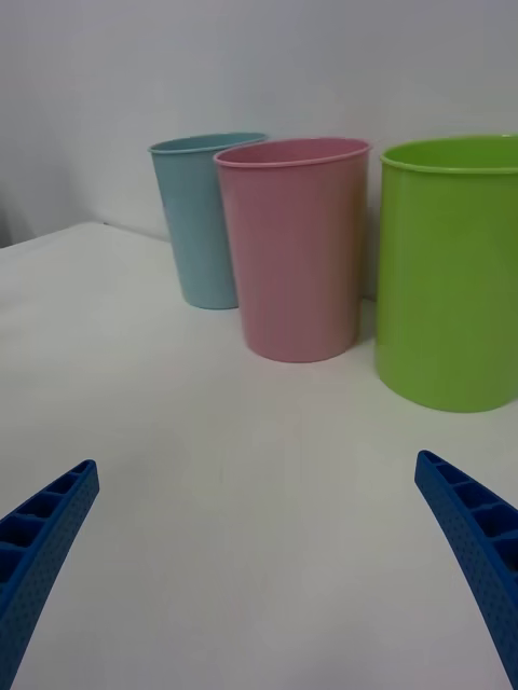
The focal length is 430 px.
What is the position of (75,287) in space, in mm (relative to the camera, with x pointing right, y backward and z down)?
(-318, -750, -108)

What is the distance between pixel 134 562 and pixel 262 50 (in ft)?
2.00

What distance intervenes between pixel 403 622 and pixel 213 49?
0.71 m

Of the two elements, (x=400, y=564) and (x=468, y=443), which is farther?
(x=468, y=443)

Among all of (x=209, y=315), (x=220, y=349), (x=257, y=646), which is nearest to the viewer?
(x=257, y=646)

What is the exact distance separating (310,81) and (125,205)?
0.58 meters

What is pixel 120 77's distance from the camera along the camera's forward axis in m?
0.78

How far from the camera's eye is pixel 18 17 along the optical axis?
920 millimetres

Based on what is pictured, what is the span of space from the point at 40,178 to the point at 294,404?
1.18 meters

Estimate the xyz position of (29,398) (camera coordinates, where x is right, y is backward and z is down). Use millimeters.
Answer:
(-257, -481, 57)

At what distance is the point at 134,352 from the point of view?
548 millimetres

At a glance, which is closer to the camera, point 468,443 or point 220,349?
point 468,443

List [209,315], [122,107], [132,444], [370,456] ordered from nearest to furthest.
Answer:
[370,456] → [132,444] → [209,315] → [122,107]

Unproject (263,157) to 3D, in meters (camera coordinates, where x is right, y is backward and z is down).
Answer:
(0.011, -0.508, -0.229)

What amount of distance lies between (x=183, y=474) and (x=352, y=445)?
15.0 cm

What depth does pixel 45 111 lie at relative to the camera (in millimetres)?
1027

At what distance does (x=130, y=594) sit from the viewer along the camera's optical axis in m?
0.28

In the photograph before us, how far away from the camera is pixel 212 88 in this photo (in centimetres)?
64.1

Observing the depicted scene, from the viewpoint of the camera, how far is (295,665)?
240 mm

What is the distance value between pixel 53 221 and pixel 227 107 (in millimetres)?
894

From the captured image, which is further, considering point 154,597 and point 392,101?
point 392,101

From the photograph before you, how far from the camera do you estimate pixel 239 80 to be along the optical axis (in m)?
0.60

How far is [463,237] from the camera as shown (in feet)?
1.03
